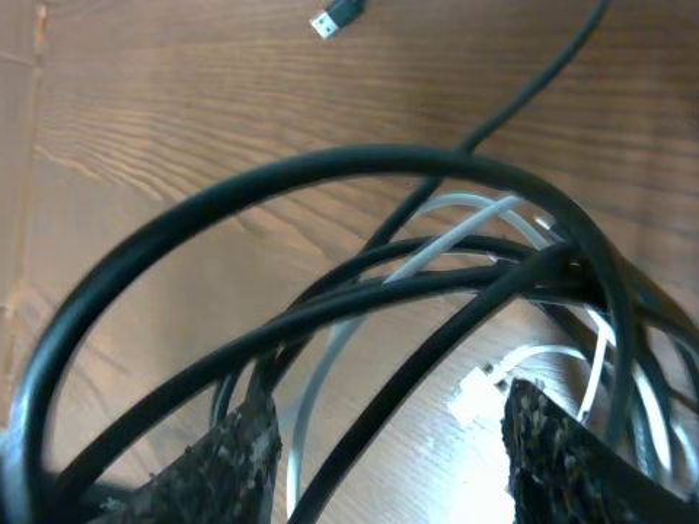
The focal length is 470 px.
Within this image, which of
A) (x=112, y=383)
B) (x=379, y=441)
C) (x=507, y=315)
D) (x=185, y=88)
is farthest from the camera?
(x=112, y=383)

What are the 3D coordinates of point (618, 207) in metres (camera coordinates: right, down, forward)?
(0.108, -0.022, 0.182)

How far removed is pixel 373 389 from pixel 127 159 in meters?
0.388

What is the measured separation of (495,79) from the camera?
220 millimetres

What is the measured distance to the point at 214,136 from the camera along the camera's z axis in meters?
0.391

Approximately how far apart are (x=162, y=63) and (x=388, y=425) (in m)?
0.398

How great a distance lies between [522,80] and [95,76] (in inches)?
21.63

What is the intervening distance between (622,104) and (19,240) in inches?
34.88

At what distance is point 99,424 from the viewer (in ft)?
1.798

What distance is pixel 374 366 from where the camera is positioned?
10.61 inches

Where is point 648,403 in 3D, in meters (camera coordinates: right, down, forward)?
(0.103, 0.049, 0.155)

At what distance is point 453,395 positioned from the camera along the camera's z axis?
233 mm

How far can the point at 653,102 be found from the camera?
0.572 feet

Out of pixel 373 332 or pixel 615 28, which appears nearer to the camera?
pixel 615 28

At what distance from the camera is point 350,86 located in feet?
0.941

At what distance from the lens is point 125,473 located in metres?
0.501

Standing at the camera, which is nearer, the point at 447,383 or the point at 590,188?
the point at 590,188
